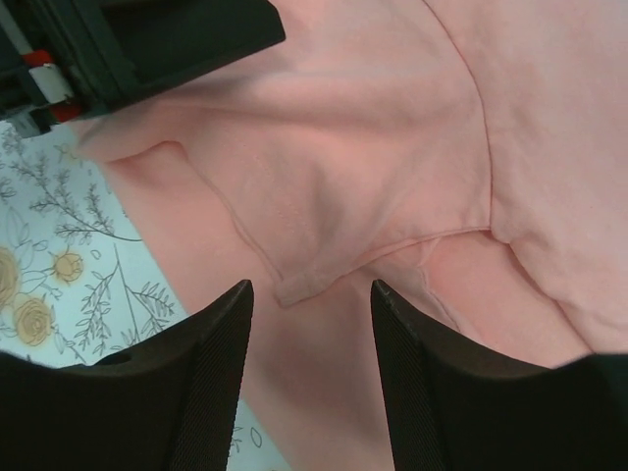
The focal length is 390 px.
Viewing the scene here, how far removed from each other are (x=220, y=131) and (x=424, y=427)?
157 mm

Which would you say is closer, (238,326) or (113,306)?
(238,326)

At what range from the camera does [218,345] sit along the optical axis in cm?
9.6

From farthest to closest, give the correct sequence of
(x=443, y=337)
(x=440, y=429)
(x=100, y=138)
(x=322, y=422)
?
1. (x=100, y=138)
2. (x=322, y=422)
3. (x=443, y=337)
4. (x=440, y=429)

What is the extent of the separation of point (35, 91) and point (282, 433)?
162 mm

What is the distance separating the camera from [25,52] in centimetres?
10.0

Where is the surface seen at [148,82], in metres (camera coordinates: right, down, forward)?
(-0.046, -0.044, 0.107)

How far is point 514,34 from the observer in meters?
0.146

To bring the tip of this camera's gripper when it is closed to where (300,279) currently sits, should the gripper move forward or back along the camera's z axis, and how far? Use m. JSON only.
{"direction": "forward", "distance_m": 0.026}

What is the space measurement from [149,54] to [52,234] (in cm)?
16.1

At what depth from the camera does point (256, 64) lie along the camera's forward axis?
0.176 meters

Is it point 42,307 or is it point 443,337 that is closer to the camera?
point 443,337

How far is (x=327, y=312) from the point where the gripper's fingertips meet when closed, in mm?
30

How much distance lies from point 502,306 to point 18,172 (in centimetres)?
28.2

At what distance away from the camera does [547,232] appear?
5.65 inches

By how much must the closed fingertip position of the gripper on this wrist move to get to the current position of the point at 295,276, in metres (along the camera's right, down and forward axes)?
(-0.007, -0.002, 0.027)

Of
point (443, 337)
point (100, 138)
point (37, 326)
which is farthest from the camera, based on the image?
point (37, 326)

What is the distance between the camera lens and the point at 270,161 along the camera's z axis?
0.585 ft

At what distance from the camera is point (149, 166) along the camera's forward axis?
0.204m

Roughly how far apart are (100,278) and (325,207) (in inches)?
5.38

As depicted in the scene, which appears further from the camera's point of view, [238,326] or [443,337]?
[238,326]

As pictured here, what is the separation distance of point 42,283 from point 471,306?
0.233 metres

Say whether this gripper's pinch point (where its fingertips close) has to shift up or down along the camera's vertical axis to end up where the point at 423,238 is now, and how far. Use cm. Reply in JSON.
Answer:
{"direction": "up", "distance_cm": 1.9}

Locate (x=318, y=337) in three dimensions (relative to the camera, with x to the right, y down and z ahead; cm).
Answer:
(0.2, 4.4, 17.6)

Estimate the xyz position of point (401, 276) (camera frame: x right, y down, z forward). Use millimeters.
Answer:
(36, 15, 159)

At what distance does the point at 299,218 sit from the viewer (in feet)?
0.560

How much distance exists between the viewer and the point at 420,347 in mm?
84
